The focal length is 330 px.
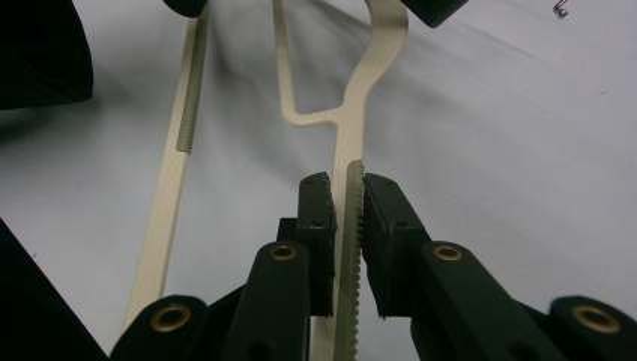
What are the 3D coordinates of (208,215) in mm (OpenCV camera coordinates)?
(-59, 19, 174)

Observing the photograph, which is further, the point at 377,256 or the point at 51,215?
the point at 51,215

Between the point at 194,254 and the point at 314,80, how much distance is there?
12.4cm

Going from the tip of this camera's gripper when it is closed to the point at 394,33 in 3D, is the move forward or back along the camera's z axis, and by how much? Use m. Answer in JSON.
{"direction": "forward", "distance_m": 0.032}

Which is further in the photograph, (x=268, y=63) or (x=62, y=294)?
(x=268, y=63)

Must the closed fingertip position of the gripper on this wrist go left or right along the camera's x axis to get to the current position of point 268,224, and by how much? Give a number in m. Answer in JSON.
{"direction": "left", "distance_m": 0.035}

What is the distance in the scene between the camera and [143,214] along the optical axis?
0.177 meters

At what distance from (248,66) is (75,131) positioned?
11.5 centimetres

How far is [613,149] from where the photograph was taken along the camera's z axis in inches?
6.87

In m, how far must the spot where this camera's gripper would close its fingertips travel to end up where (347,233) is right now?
0.021

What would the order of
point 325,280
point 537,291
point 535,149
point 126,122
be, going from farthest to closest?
1. point 126,122
2. point 535,149
3. point 537,291
4. point 325,280

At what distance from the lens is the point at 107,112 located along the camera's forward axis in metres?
0.207

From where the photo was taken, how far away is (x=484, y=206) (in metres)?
0.167

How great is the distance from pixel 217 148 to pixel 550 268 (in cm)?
18.3

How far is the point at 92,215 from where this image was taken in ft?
0.586

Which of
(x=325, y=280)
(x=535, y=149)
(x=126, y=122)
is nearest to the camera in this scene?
(x=325, y=280)

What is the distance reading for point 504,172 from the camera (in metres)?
0.174

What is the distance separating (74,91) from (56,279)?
0.342 ft

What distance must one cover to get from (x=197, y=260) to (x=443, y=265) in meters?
0.134

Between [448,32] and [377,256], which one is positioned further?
[448,32]

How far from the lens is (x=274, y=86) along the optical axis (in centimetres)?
20.6

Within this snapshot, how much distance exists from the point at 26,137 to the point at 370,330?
0.765ft

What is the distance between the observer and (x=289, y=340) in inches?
1.90

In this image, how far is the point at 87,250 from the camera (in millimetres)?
171

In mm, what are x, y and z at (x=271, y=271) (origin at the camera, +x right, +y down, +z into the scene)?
(-9, 18, 64)

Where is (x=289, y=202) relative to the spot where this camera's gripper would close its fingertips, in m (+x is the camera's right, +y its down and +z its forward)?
(-0.024, 0.005, 0.062)

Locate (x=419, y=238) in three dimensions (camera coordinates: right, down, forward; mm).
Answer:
(23, 13, 74)
